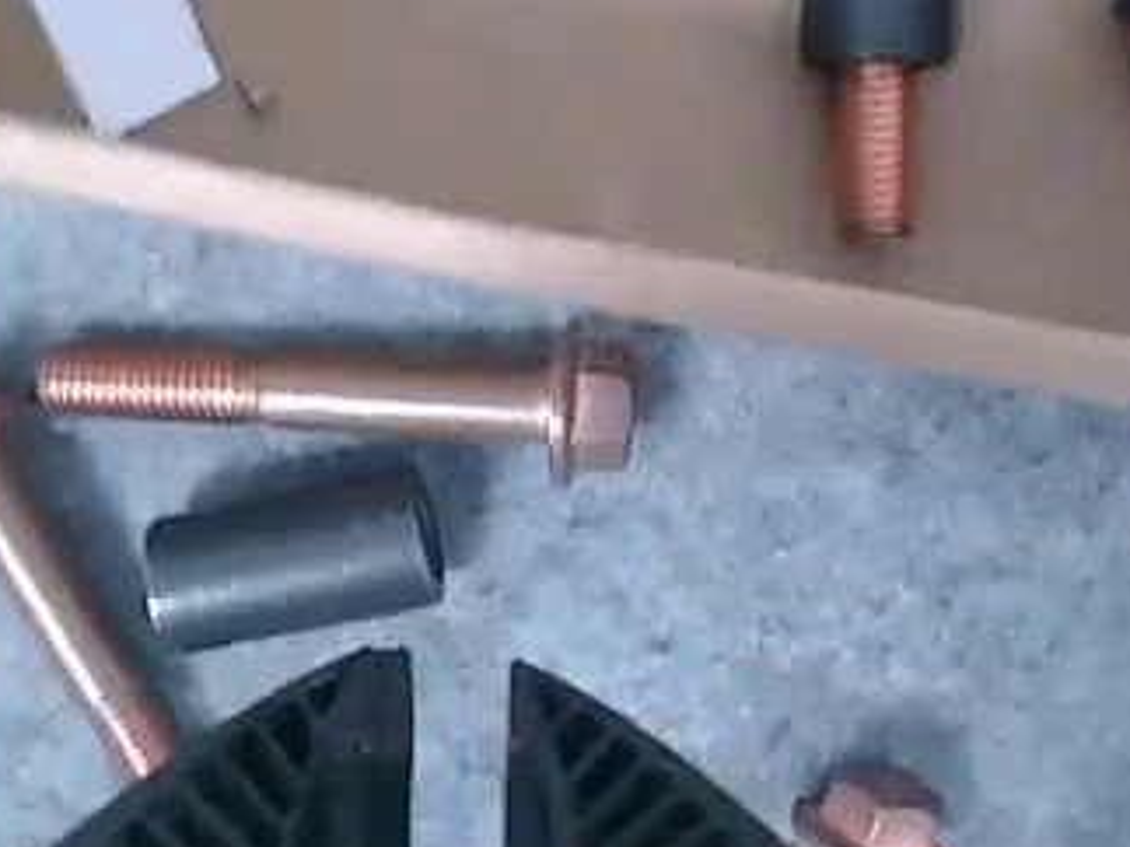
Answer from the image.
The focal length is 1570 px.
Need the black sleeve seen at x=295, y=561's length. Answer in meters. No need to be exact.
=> About 0.04 meters, I think.
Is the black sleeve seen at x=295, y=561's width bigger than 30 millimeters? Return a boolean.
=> False
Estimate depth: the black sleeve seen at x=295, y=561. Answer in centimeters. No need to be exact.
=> Its depth is about 19 centimeters.
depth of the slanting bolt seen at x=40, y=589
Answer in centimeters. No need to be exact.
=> About 20 centimeters.
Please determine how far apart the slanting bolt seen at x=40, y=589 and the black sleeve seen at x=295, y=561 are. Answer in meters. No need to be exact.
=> ~0.03 meters
